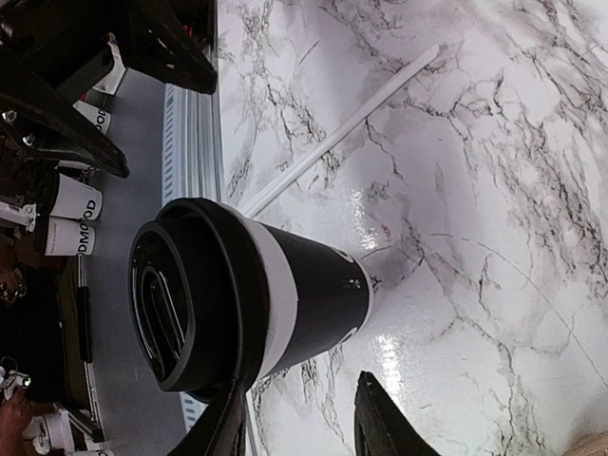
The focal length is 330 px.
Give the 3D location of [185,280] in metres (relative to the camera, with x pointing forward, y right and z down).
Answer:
(0.099, -0.035, 0.017)

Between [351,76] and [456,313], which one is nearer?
[456,313]

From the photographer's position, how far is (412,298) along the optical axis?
184mm

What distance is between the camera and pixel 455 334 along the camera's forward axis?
16.4cm

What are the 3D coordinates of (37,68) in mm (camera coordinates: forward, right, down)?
(106, -119, -72)

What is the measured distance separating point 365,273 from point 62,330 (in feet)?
3.324

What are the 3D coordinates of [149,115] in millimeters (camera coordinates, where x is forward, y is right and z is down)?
(470, -235, -178)

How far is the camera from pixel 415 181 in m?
0.192

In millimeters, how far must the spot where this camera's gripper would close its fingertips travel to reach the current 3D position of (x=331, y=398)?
135

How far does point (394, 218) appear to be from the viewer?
0.199 metres

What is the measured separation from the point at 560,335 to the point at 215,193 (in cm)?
30.7

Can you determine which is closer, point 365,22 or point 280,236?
point 280,236

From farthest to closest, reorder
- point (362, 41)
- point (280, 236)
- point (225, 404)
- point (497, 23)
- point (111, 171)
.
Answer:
point (362, 41) > point (497, 23) > point (280, 236) > point (111, 171) > point (225, 404)

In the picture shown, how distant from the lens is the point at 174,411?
1.086 feet

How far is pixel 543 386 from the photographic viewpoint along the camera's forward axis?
0.126 meters

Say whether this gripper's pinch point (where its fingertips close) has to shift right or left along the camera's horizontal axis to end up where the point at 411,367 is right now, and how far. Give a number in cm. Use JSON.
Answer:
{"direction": "right", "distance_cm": 6.9}

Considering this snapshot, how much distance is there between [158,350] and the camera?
4.73 inches

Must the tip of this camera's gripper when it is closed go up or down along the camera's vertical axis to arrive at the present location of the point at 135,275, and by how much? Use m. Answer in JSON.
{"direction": "up", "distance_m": 0.030}

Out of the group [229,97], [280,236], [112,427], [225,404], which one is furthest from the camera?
[112,427]

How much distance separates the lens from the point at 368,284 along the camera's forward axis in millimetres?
195

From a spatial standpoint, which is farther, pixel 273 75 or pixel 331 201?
pixel 273 75

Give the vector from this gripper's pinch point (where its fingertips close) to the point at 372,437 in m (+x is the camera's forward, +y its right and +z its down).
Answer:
(-0.023, 0.019, 0.003)

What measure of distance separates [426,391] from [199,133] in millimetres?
338

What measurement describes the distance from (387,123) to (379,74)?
4.1cm

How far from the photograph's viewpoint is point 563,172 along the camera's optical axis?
0.443 ft

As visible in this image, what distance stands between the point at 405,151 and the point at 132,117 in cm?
51.3

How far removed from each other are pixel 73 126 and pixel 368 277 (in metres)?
0.176
